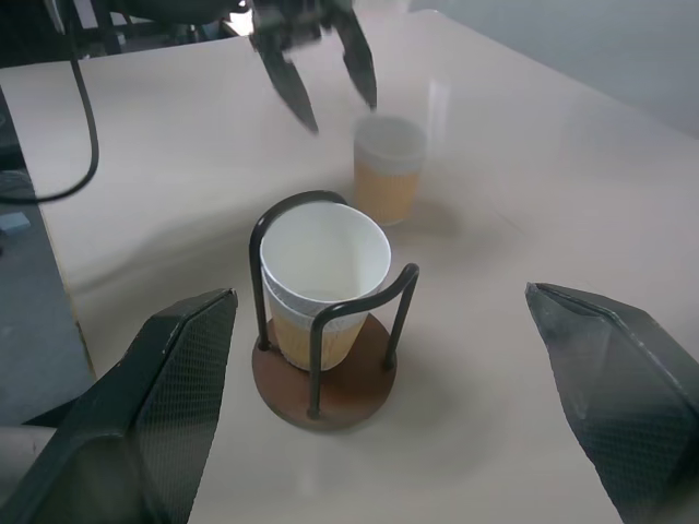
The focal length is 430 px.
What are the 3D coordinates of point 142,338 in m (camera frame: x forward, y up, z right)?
(0.071, -0.013, -0.033)

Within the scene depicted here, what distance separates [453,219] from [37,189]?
421 mm

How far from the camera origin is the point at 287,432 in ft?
0.918

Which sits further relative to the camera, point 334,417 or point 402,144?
point 402,144

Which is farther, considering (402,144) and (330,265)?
(402,144)

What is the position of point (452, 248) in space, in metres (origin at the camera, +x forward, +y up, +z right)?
(0.410, 0.013, 0.104)

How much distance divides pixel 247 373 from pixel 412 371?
0.389 ft

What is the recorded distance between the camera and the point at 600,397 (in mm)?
74

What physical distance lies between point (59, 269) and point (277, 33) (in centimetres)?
26.8

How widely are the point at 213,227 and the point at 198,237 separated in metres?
0.018

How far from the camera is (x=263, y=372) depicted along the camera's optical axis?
29.8 centimetres

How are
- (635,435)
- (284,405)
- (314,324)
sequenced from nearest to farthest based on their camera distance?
(635,435)
(314,324)
(284,405)

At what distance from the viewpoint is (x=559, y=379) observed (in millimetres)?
88

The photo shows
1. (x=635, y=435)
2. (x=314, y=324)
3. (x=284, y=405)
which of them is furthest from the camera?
(x=284, y=405)

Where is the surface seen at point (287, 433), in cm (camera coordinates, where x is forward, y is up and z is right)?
(27.9, -11.2, -3.6)

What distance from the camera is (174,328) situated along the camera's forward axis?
0.073m

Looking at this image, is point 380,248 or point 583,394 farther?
point 380,248

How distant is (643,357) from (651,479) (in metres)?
0.018

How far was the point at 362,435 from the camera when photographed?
28.2 cm

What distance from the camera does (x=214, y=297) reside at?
0.297ft

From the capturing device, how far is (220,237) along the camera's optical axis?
403mm

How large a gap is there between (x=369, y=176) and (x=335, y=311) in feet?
0.709

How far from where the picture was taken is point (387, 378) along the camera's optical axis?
0.981 feet
